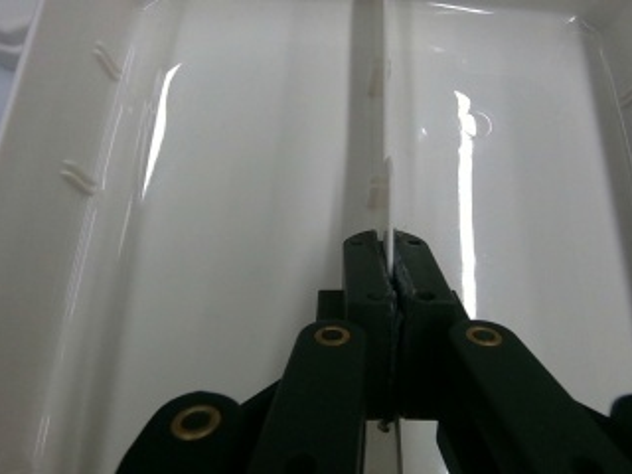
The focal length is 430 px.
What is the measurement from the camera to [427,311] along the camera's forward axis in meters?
0.081

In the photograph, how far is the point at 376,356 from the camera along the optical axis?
0.270 ft

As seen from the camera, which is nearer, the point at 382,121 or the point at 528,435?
the point at 528,435

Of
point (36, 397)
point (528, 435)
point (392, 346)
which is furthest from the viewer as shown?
point (36, 397)

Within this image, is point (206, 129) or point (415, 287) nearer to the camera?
point (415, 287)

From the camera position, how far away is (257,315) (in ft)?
0.577

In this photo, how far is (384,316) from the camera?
8.2cm

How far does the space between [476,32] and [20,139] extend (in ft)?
0.677

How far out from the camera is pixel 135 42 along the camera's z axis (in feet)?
0.688

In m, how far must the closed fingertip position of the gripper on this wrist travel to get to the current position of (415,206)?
0.085

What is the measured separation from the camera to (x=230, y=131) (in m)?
0.200

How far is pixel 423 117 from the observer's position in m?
0.202

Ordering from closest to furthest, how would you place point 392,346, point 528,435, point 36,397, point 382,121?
point 528,435 < point 392,346 < point 36,397 < point 382,121

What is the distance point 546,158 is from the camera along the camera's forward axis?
0.197 m

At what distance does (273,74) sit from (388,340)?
6.47 inches

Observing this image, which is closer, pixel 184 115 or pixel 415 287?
pixel 415 287

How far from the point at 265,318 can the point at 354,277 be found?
9.0cm

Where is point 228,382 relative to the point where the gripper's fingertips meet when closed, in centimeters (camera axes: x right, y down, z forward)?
(-5.1, 4.9, 5.5)

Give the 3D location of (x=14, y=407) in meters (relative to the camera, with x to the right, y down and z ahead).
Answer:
(-0.093, 0.053, 0.138)

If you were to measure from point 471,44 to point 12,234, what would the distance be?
0.213m

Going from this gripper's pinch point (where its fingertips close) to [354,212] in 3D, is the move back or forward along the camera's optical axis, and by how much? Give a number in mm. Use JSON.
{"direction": "forward", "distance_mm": 76}

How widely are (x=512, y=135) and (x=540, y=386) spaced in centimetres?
16.8

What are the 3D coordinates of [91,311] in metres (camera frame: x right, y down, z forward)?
(-0.088, 0.029, 0.175)

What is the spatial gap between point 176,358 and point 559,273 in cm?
16.5

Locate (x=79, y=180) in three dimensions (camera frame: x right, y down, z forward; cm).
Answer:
(-9.3, -2.2, 17.6)

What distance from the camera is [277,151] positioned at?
0.197 m

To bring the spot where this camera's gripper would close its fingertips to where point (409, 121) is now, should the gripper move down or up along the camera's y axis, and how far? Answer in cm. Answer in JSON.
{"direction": "up", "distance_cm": 6.3}
